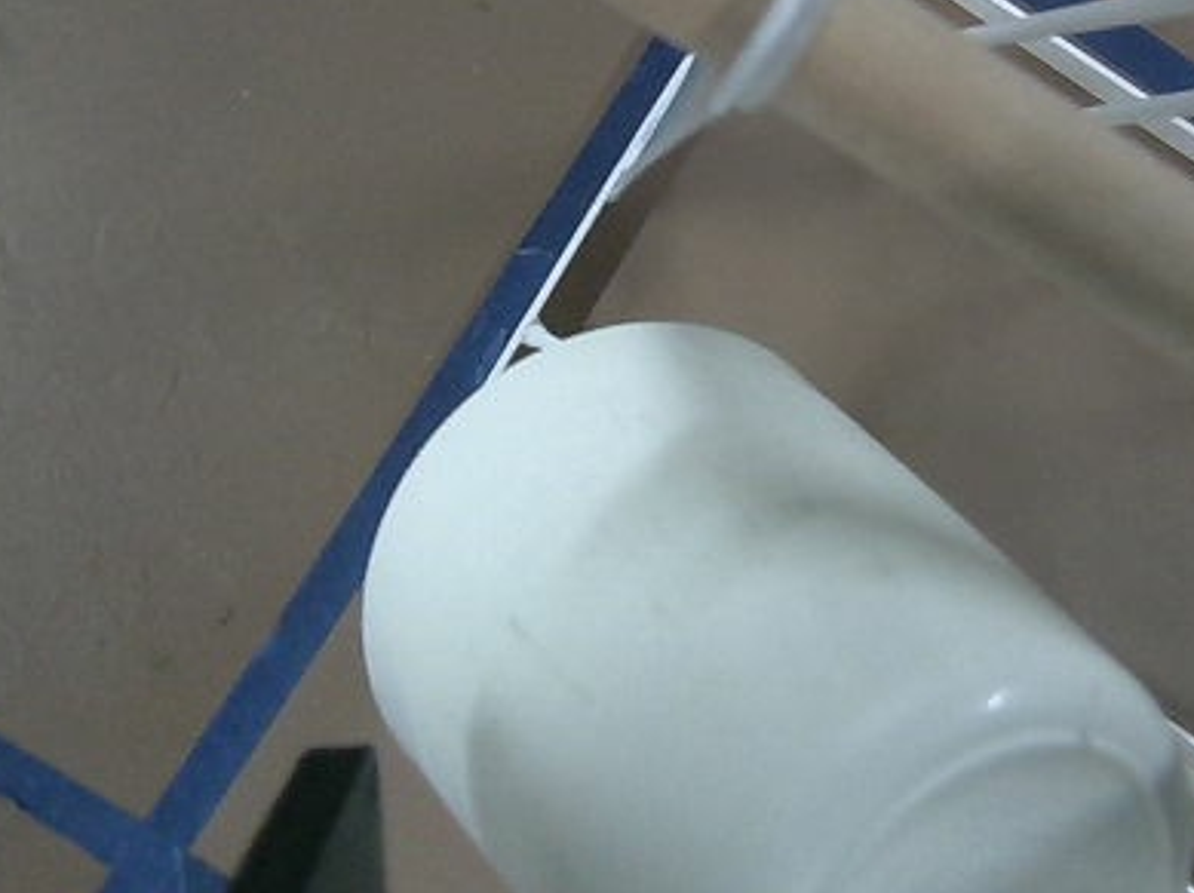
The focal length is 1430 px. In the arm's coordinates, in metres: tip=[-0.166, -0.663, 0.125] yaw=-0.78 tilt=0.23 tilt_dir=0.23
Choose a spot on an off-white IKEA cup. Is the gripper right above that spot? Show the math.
Off-white IKEA cup: at (753, 719)
Where the gripper would land: (804, 771)
Gap right in the picture ≈ -0.011 m
Gap up in the picture ≈ 0.013 m
Picture right, in the arm's axes = (cos(yaw), sin(yaw)) = (cos(-0.78), sin(-0.78)) = (0.711, -0.703)
Picture up, in the arm's axes = (-sin(yaw), cos(yaw)) = (0.703, 0.711)
Move = gap right × picture right + gap up × picture up = -0.011 × (0.711, -0.703) + 0.013 × (0.703, 0.711) = (0.001, 0.017) m
Goal = tip + move = (-0.166, -0.663) + (0.001, 0.017) = (-0.165, -0.646) m
Distance to move = √(0.001² + 0.017²) = 0.017 m
Lined up (within 0.02 m)? 0.017 < 0.02, so yes
